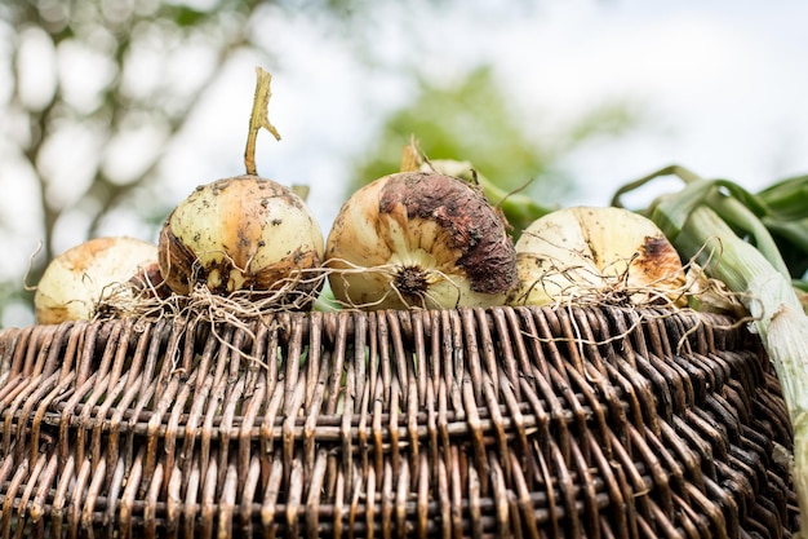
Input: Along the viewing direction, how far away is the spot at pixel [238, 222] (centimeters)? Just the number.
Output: 50.3
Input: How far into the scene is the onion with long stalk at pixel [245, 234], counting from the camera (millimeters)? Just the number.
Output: 503
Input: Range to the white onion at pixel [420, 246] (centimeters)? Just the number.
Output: 50.7
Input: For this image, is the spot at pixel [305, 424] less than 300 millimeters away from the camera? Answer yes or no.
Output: No.
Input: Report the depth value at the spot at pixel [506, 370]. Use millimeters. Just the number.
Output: 456
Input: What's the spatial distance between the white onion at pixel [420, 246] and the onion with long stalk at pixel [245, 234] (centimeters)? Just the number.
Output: 7.8
